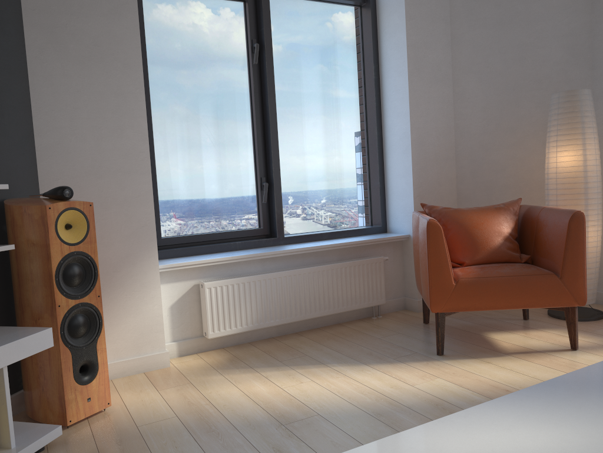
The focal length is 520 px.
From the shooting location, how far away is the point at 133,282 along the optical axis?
300cm

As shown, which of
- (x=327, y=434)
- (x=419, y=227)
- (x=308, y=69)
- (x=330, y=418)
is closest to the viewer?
(x=327, y=434)

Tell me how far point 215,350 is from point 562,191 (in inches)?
99.9

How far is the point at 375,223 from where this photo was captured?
4.34m

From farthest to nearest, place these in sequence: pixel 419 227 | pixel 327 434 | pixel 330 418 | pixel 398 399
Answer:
pixel 419 227 → pixel 398 399 → pixel 330 418 → pixel 327 434

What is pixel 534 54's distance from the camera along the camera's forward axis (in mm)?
3943

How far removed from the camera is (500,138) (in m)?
4.06

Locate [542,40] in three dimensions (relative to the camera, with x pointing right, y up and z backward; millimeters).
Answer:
(1806, 1390, -3921)

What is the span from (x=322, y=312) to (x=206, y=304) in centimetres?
86

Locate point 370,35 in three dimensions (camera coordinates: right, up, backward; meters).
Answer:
(0.55, 1.52, -4.17)

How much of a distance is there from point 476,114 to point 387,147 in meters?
0.72

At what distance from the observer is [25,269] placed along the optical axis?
2.32 m

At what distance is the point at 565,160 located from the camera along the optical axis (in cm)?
349

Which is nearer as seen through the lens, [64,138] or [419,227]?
[64,138]

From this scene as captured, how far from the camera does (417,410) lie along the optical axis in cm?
231

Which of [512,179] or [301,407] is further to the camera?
[512,179]

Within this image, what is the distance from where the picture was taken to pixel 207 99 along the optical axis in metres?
3.65

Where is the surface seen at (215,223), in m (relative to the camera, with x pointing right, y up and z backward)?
(-0.61, 0.02, -3.71)

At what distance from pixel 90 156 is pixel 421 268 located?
6.52 ft

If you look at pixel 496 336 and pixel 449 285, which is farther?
pixel 496 336

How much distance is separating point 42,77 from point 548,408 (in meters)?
2.74

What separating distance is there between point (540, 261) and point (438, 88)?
5.29ft

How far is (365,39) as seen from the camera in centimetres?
423
